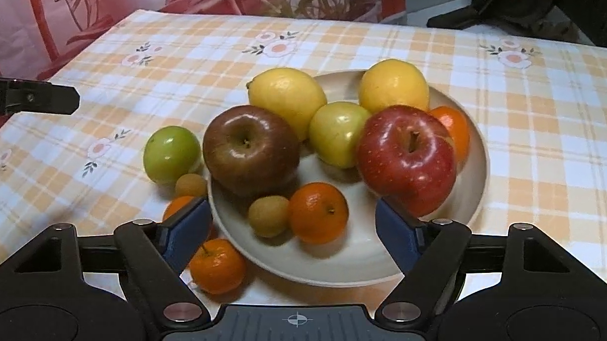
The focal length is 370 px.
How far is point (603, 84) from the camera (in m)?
0.281
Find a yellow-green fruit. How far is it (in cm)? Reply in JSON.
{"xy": [289, 93], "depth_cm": 26.8}
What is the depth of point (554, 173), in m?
0.225
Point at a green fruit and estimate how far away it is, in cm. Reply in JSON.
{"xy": [173, 151], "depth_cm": 26.8}
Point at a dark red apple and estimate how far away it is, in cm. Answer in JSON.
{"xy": [405, 151], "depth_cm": 20.2}
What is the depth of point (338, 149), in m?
0.244
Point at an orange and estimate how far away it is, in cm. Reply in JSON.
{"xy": [316, 207], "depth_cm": 21.0}
